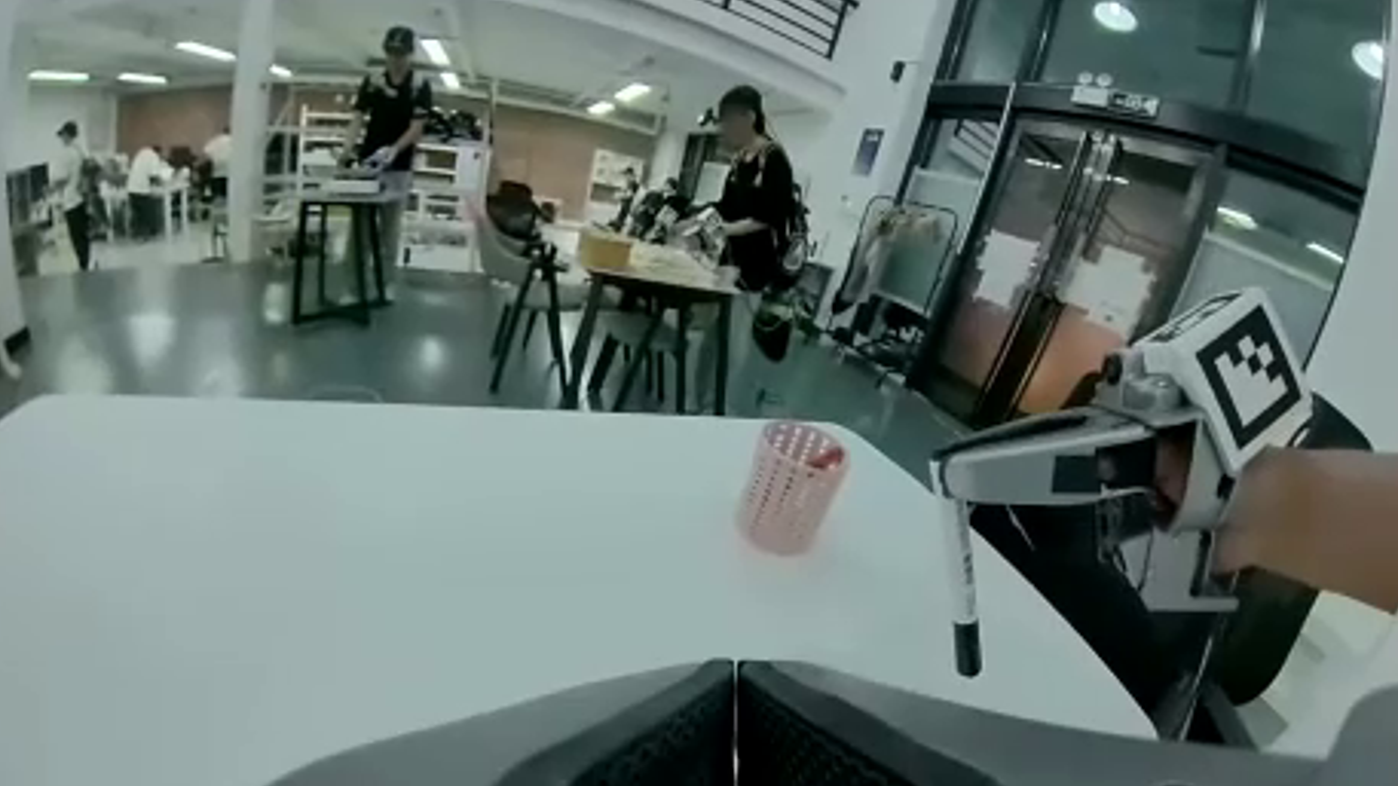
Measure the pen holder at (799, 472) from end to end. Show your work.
Real size: about 12.4 cm
Opposite edges: (771, 548), (812, 426)
Apparent size = sqrt((812 - 771)^2 + (548 - 426)^2) = 129 px
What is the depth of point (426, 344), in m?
2.304
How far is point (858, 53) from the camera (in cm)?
394.0
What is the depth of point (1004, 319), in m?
3.249
